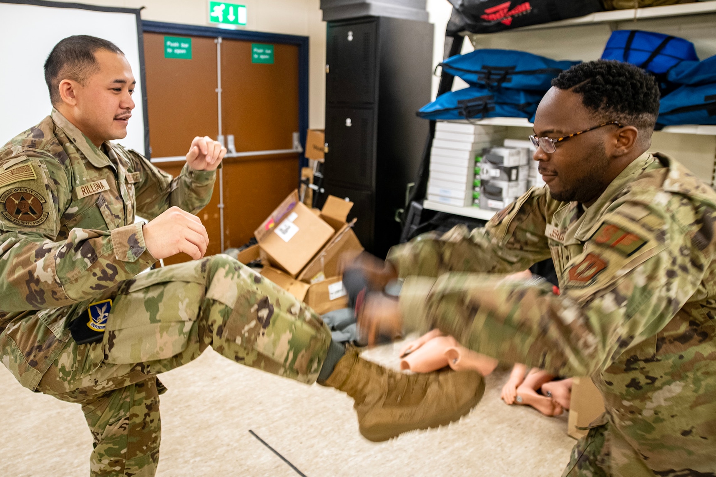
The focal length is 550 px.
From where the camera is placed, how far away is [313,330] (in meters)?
1.42

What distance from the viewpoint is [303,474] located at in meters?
2.27

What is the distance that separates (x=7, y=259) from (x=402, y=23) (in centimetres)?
375

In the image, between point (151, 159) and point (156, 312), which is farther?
point (151, 159)

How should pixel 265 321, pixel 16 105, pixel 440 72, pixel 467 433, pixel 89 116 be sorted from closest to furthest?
pixel 265 321, pixel 89 116, pixel 467 433, pixel 16 105, pixel 440 72

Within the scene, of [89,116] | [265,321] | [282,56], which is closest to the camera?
[265,321]

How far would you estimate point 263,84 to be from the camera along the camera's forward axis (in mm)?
5460

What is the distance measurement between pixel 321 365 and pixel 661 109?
2354mm

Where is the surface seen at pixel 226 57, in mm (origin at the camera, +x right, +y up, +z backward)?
(-1233, 1694, -5127)

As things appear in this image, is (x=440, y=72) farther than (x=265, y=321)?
Yes

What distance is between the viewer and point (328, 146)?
476 centimetres

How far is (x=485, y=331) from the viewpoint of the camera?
3.43 ft

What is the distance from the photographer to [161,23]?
4.59 meters

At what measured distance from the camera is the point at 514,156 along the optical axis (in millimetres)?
3524

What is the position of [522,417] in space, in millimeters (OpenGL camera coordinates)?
(807, -880, -2761)

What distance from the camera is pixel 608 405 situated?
1407mm

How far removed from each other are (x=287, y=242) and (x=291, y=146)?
2.11m

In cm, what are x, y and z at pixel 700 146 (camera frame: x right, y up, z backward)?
(196, 53, -320)

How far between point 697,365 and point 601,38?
9.35 ft

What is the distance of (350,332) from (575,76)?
2.25 metres

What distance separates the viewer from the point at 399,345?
3637mm

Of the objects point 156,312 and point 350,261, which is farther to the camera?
point 350,261

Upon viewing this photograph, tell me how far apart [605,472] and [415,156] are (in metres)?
3.58
